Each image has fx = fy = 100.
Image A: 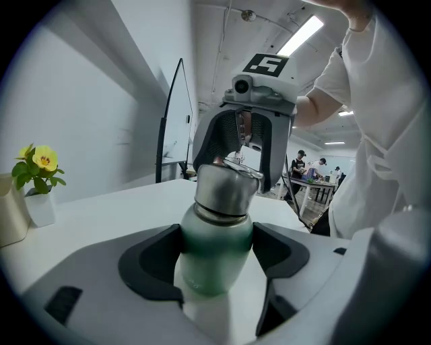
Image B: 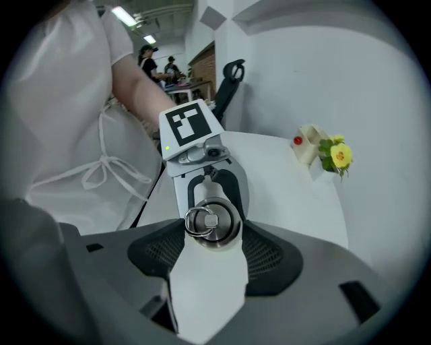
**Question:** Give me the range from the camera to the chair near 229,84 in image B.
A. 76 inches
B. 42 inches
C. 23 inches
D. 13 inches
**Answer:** C.

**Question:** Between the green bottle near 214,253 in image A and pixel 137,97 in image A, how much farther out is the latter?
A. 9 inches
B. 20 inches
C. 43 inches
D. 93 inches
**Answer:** B.

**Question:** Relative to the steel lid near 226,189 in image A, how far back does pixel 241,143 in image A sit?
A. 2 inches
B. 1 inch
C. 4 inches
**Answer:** C.

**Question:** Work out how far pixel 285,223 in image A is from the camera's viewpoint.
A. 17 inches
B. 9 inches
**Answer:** B.

